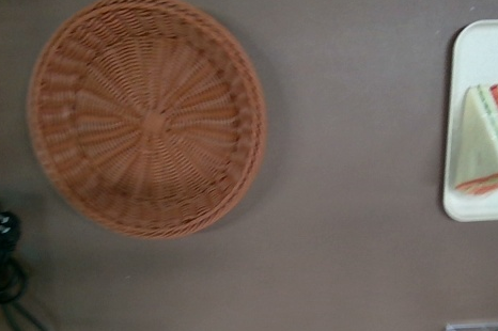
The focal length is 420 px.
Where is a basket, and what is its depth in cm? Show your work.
Pixel: (149, 119)
Opposite edges: (29, 116), (264, 116)
Size in the image = 264 - 29 = 235 px
Physical size: about 29.0 cm
Distance from the camera = focal length * physical size / size in the image = 420 * 29.0 / 235 = 51.8 cm
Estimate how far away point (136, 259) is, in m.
0.614
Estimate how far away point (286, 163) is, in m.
0.577
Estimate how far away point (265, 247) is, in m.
0.611
